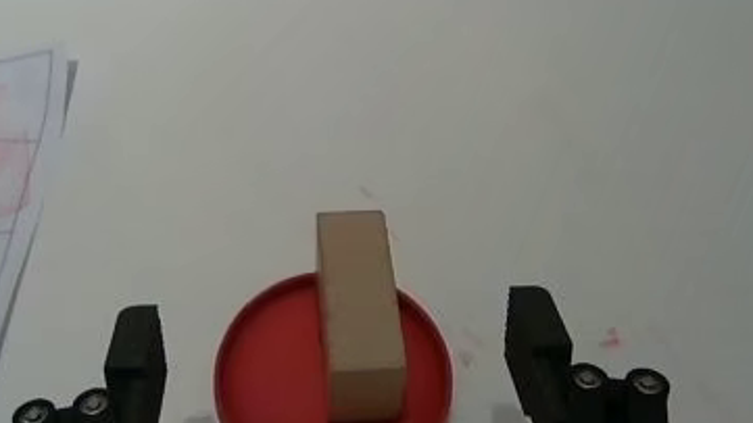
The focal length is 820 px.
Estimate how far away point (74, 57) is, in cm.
32.6
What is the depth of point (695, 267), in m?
0.266
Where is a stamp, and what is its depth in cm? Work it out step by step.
Pixel: (359, 321)
Edges: (321, 320), (398, 314)
Span in pixels = √((398 − 321)² + (320 − 314)²) = 77 px
Actual span ≈ 2.0 cm
Depth = focal length × actual span / span in pixels = 820 × 2.0 / 77 = 21.3 cm
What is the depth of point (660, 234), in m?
0.274
